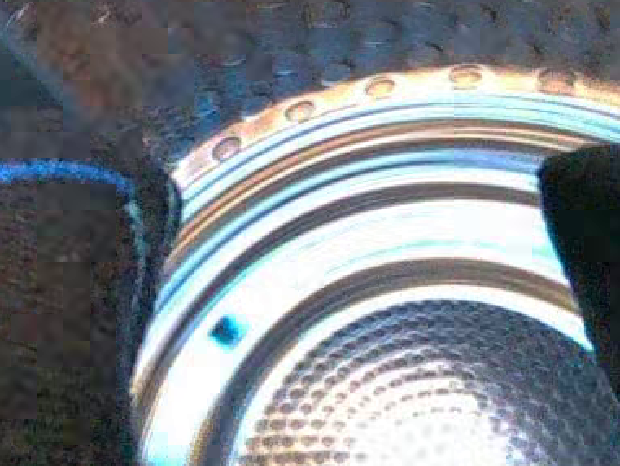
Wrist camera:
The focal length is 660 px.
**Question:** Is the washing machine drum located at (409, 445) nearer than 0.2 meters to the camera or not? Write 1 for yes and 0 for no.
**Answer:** 0

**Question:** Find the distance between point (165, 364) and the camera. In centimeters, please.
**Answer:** Close to 46.8 centimeters.

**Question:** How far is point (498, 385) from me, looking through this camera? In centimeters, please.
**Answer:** Looks like 46.9 centimeters.

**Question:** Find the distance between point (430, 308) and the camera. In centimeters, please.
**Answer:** I'd estimate 48.4 centimeters.

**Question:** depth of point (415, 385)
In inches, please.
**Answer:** Point (415, 385) sits about 18.6 inches away.

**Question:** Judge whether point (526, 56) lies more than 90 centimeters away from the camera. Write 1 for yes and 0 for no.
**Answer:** 0

